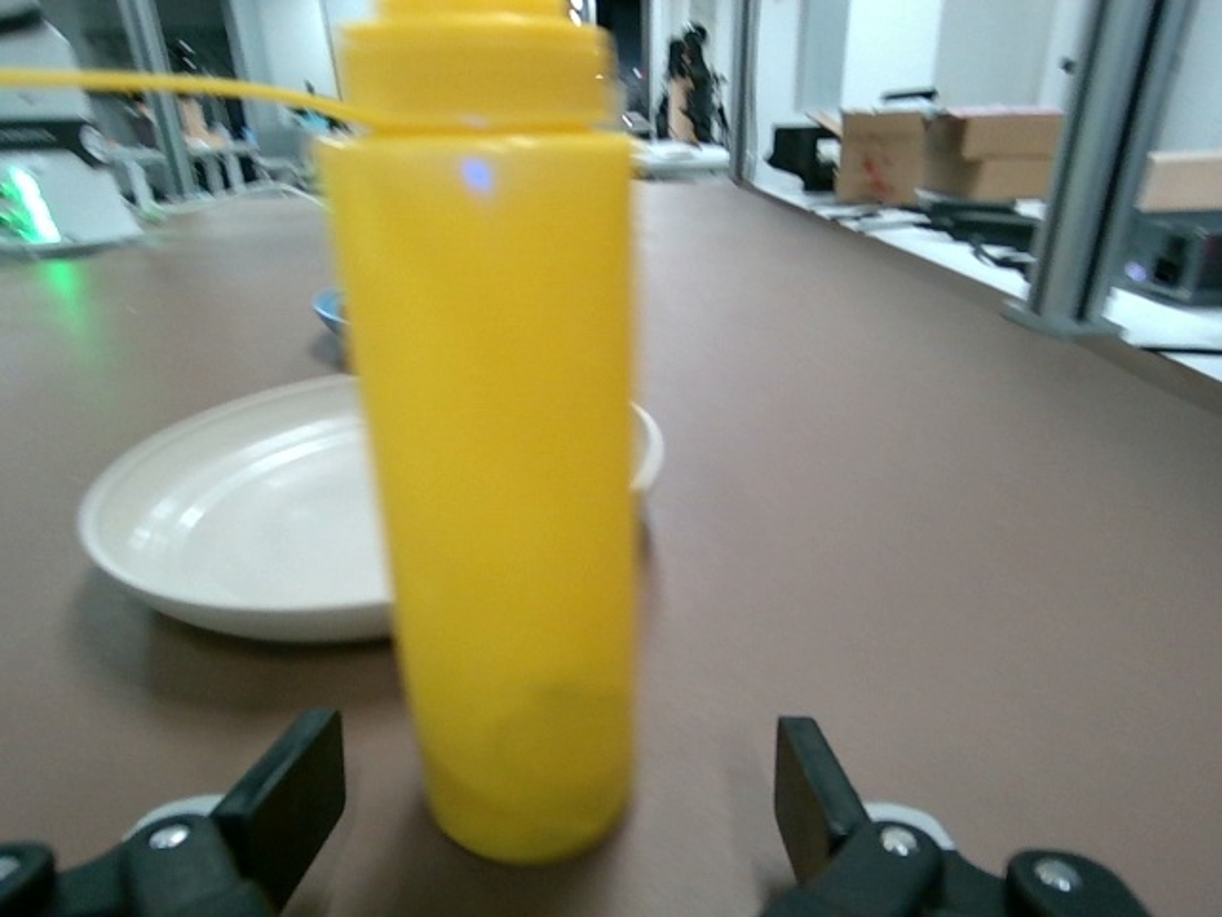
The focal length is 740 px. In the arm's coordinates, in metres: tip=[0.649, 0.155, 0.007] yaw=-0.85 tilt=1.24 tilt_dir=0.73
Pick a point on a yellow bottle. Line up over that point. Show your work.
Yellow bottle: pixel (482, 211)
Spot straight below the gripper: (570, 768)
Offset right in the image ≈ -0.004 m
Offset up in the image ≈ -0.022 m, after correcting for the viewing angle (in raw pixels, the point is above the landing spot)
Image right, in the arm's axes = (cos(yaw), sin(yaw)) = (cos(-0.85), sin(-0.85)) = (0.660, -0.751)
Image up, in the arm's axes = (-sin(yaw), cos(yaw)) = (0.751, 0.660)
Move = offset right × image right + offset up × image up = -0.004 × (0.660, -0.751) + (-0.022) × (0.751, 0.660) = (-0.019, -0.012) m
New position = tip + move = (0.649, 0.155) + (-0.019, -0.012) = (0.630, 0.143) m
Distance to move = √((-0.019)² + (-0.012)²) = 0.022 m
Lined up before moving (within 0.02 m)? 0.022 ≥ 0.02, so no
